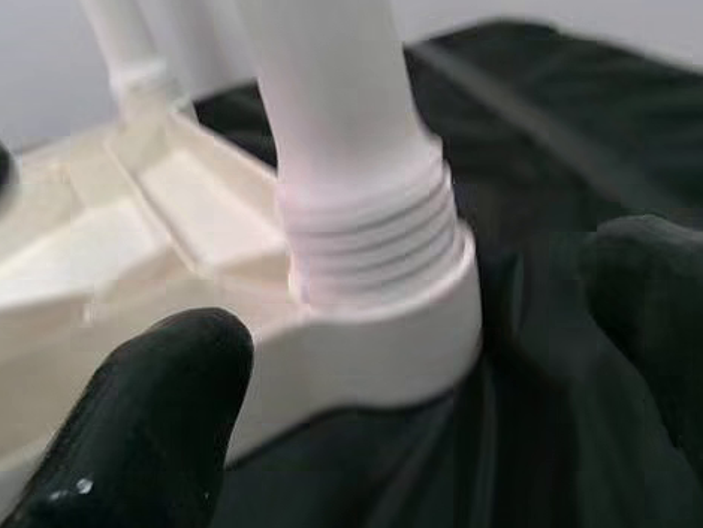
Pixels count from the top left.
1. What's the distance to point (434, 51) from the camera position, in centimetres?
Roughly 50.5 cm.
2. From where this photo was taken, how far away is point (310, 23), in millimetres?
Roughly 133 mm.
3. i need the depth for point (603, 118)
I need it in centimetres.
Roughly 31.2 cm.
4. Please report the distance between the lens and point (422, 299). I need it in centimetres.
Roughly 16.0 cm.
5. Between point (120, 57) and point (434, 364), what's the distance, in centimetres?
Roughly 31.4 cm.
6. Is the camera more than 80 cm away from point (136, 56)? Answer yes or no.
No.
